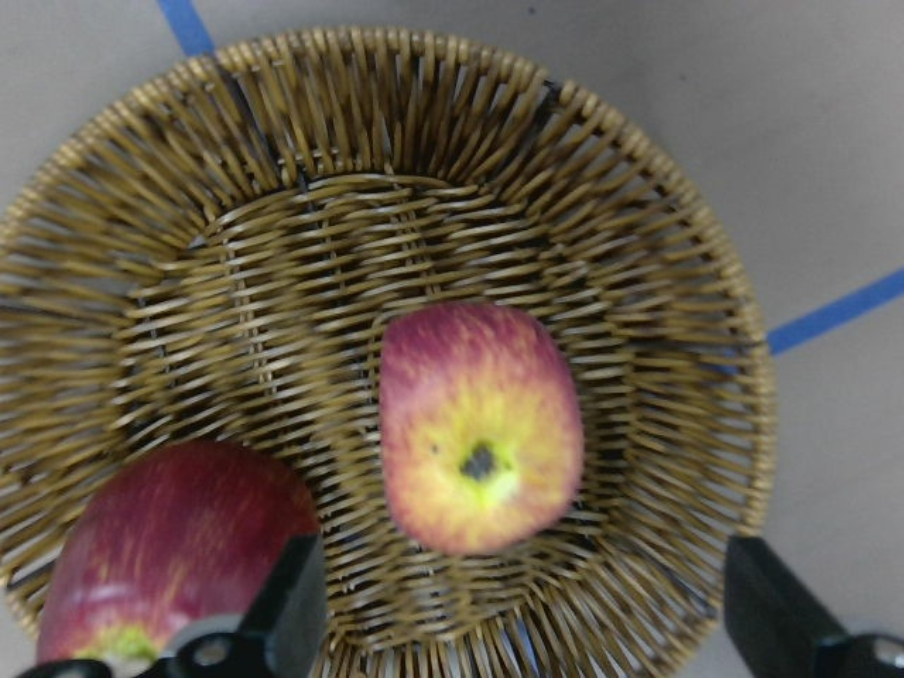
The apple at <482, 430> — depth (cm)? -> 16.6 cm
how wide would u say the apple at <482, 430> is
[cm] -> 5.3 cm
